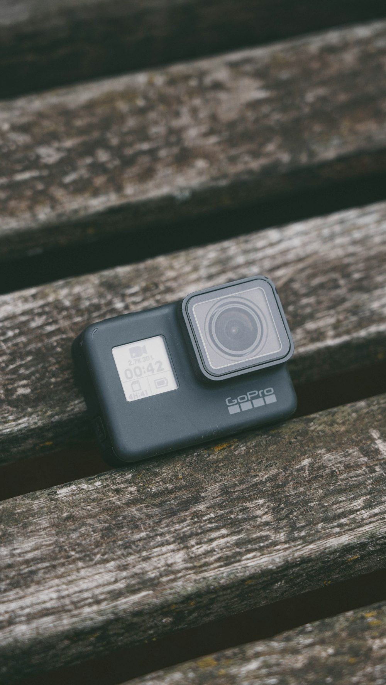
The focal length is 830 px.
Taking depth into account, what's the distance between the camera lens at column 235, row 328 and the lcd status screen at column 144, row 368? -> roughly 2.8cm
How far into the scene is the camera lens, counting from the camera? -> Around 23.9cm.
If I'm looking through this camera, how far away is the black action camera at column 188, row 371? -> About 24.1cm from the camera.
which of the surface at column 327, row 165 and the lcd status screen at column 144, row 368 does the camera see from farther away -> The surface at column 327, row 165 sits farther back.
